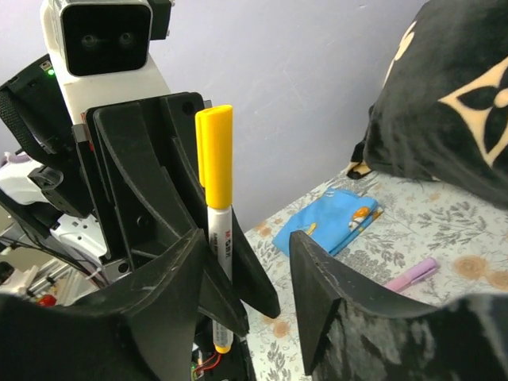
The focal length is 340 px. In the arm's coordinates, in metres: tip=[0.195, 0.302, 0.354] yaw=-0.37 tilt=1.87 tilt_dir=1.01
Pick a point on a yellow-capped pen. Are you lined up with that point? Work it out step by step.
Yellow-capped pen: at (216, 117)
Spot straight below the gripper: (246, 236)
Gap right in the picture ~ 0.020 m (measured parallel to the ground, though from here the point appears left of the landing spot)
Gap up in the picture ~ -0.005 m (measured parallel to the ground, though from here the point appears above the landing spot)
Picture right, in the arm's axes = (cos(yaw), sin(yaw)) = (cos(-0.37), sin(-0.37)) = (0.932, -0.362)
Picture up, in the arm's axes = (-sin(yaw), cos(yaw)) = (0.362, 0.932)
Move = gap right * picture right + gap up * picture up = 0.020 * (0.932, -0.362) + (-0.005) * (0.362, 0.932) = (0.017, -0.012) m
New position = tip + move = (0.195, 0.302) + (0.017, -0.012) = (0.212, 0.290) m
Distance to move = sqrt(0.017**2 + (-0.012)**2) = 0.021 m
Lined up (within 0.02 m)? 0.021 >= 0.02, so no
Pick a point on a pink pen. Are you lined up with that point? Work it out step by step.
Pink pen: at (426, 267)
Spot straight below the gripper: (246, 236)
Gap right in the picture ~ 0.091 m
Gap up in the picture ~ 0.237 m (measured parallel to the ground, though from here the point appears below the landing spot)
Picture right, in the arm's axes = (cos(yaw), sin(yaw)) = (cos(-0.37), sin(-0.37)) = (0.932, -0.362)
Picture up, in the arm's axes = (-sin(yaw), cos(yaw)) = (0.362, 0.932)
Move = gap right * picture right + gap up * picture up = 0.091 * (0.932, -0.362) + 0.237 * (0.362, 0.932) = (0.171, 0.188) m
New position = tip + move = (0.195, 0.302) + (0.171, 0.188) = (0.366, 0.490) m
Distance to move = sqrt(0.171**2 + 0.188**2) = 0.254 m
Lined up (within 0.02 m)? 0.254 >= 0.02, so no
